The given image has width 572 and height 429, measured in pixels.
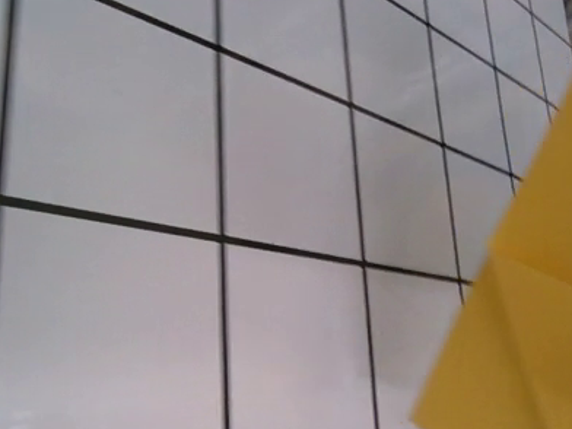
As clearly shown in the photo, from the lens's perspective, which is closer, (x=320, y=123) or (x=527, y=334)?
(x=527, y=334)

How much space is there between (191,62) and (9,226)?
0.406 ft

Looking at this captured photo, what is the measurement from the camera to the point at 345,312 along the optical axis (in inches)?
12.20

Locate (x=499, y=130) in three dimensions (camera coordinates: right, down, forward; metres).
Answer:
(0.179, -0.069, 0.499)

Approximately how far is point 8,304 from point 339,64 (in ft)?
0.806

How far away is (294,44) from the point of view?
339 mm

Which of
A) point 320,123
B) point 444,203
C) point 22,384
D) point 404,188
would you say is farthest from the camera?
point 444,203

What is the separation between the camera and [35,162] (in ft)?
0.707

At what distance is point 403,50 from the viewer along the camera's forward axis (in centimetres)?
42.3

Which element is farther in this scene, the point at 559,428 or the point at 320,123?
the point at 320,123

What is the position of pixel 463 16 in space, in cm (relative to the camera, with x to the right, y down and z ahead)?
(14.8, -16.4, 50.3)

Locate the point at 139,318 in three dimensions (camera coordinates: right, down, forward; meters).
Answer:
(-0.059, 0.042, 0.227)

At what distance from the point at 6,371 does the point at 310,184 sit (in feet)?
0.598

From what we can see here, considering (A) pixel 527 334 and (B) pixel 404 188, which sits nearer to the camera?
(A) pixel 527 334

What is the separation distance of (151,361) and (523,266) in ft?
0.485

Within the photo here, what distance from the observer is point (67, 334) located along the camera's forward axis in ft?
0.674

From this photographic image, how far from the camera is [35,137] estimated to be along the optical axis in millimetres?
218

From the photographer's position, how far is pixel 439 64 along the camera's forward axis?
0.454m

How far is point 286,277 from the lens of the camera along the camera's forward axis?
11.31 inches

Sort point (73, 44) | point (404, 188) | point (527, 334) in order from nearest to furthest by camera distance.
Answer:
point (527, 334) → point (73, 44) → point (404, 188)

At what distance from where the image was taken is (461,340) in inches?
9.11

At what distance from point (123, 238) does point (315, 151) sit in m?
0.134

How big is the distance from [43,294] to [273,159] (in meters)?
0.141
